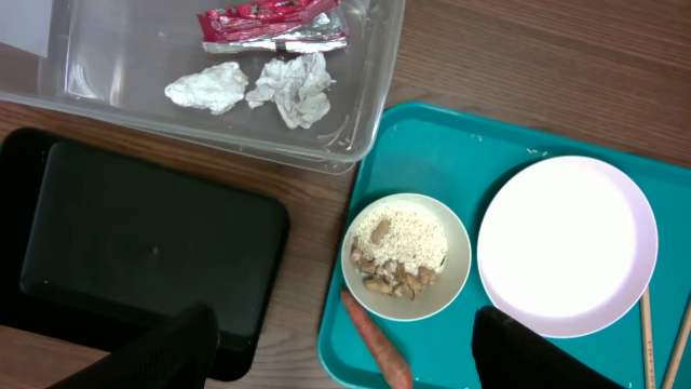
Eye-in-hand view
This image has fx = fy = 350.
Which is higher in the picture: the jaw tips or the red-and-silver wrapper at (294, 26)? the red-and-silver wrapper at (294, 26)
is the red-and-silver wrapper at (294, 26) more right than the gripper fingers no
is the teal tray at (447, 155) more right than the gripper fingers yes
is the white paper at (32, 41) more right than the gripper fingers no
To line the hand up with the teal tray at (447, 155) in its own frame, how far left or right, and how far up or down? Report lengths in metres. 0.104 m to the right, 0.049 m down
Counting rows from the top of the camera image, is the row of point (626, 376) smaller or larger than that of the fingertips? larger
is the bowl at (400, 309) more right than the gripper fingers yes
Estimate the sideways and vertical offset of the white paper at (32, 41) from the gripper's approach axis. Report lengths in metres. 0.277 m to the left, 0.059 m up
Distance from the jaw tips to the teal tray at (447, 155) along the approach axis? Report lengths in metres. 0.272 m
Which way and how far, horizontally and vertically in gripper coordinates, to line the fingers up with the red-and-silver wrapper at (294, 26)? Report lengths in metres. 0.046 m to the left, 0.070 m up
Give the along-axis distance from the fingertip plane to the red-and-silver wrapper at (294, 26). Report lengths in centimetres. 27.2 cm
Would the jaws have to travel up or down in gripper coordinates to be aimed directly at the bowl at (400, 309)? down
